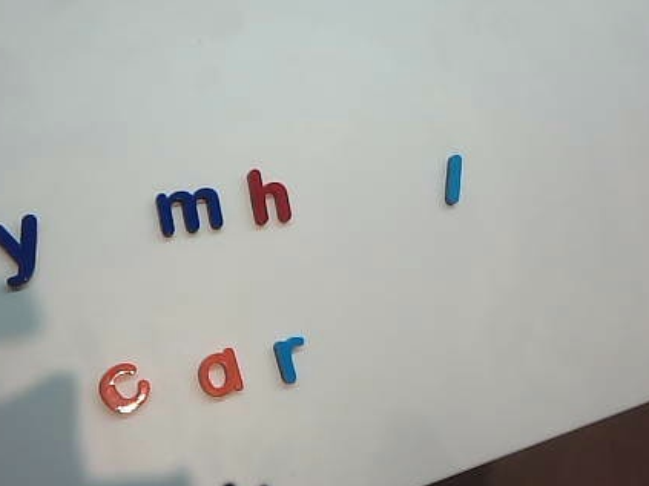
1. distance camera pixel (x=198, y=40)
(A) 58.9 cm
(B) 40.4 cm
B
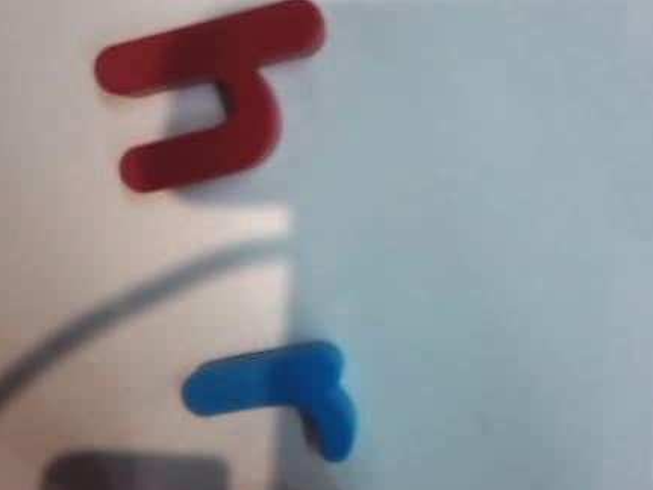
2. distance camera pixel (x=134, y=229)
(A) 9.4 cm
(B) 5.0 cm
A
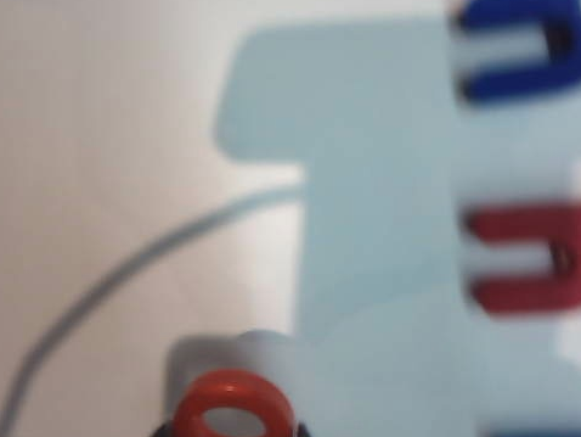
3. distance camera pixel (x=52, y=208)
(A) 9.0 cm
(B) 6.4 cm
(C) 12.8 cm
C
